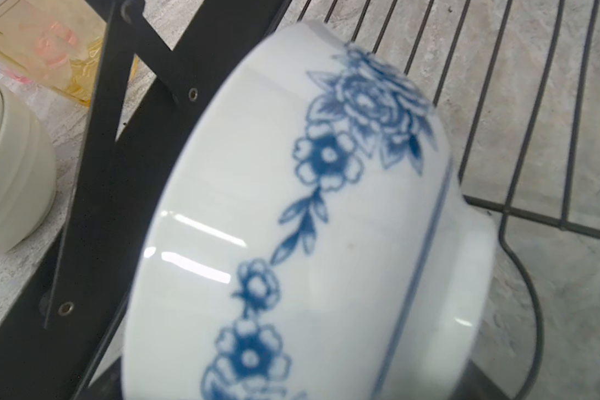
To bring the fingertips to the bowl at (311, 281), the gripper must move 0.4 cm to the right, 4.4 cm up and 1.6 cm back.
